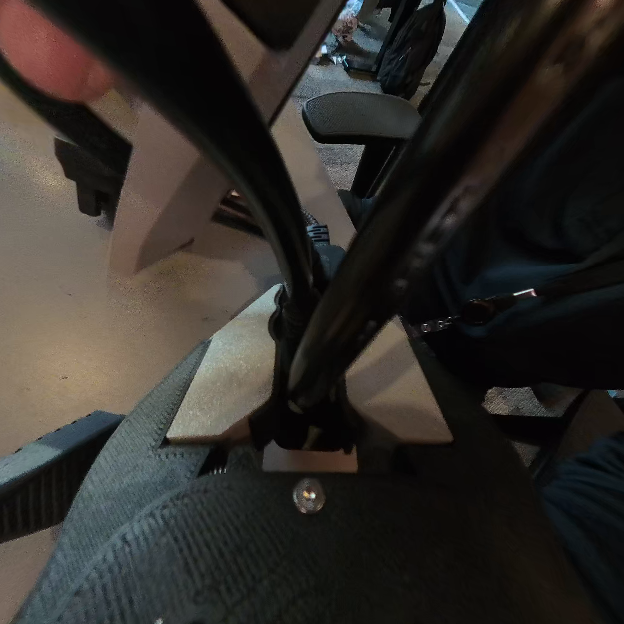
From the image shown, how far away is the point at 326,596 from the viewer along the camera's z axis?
0.039m

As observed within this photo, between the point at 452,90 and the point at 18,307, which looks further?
the point at 18,307

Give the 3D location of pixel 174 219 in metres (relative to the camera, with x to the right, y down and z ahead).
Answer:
(-0.033, -0.022, 0.062)

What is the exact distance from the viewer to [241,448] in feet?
0.200

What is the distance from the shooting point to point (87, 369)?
0.133 metres

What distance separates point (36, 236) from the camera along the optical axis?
0.482 feet

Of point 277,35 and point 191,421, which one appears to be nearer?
point 277,35

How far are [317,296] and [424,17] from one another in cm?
229.7

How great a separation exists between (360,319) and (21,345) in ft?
0.561

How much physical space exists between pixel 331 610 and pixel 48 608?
4.3 cm

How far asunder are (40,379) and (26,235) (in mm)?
83

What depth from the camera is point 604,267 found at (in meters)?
0.214

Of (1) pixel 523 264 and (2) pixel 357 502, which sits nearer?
(2) pixel 357 502

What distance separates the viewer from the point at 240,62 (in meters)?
0.040

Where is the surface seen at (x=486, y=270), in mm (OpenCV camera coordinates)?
(185, -44, 279)

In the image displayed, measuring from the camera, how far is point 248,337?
94 millimetres

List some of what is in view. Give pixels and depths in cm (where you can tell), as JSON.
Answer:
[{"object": "black plug", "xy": [331, 259]}, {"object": "beige tabletop", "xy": [67, 320], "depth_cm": 13.7}, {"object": "black backpack", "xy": [412, 50], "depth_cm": 156.0}, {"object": "chair armrest", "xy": [361, 114], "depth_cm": 38.6}]

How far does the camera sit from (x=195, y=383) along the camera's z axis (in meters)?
0.077
